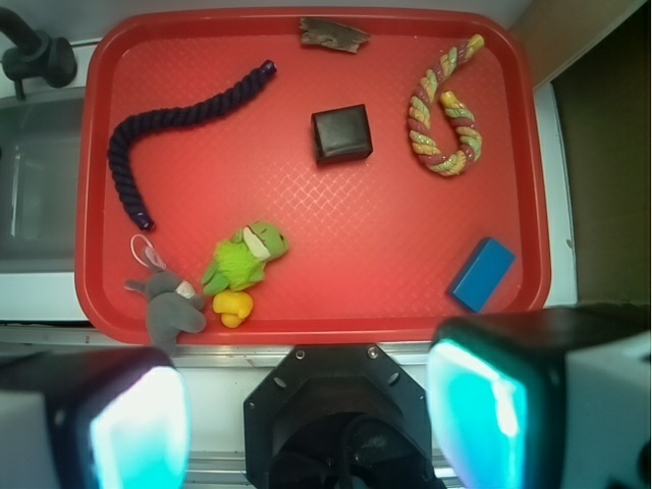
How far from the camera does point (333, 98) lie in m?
0.31

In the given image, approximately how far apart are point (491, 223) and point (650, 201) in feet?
0.40

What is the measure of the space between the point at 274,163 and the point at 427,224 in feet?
0.48

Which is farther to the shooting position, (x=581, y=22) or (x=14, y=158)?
(x=14, y=158)

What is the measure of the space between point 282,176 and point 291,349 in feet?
0.49

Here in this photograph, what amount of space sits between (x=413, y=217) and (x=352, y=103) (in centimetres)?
11.8

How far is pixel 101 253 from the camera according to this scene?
0.29 metres

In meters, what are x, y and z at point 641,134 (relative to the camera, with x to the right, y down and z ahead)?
(0.261, -0.090, 0.232)

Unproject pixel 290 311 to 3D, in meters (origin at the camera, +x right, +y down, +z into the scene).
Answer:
(-0.016, 0.053, 0.288)

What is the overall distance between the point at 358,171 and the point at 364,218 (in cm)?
4.3

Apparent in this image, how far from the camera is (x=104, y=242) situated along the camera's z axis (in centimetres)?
28.9

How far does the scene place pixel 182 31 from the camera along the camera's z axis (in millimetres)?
303

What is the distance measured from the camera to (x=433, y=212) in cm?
29.9

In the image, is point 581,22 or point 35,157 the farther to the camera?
point 35,157

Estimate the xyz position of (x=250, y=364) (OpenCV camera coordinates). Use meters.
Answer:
(-0.051, 0.098, 0.284)

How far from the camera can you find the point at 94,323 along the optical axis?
271 mm

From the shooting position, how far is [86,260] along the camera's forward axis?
27.4 centimetres

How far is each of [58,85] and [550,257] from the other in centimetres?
48.7

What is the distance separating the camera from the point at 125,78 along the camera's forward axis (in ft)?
0.99

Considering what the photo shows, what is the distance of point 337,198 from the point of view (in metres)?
0.30
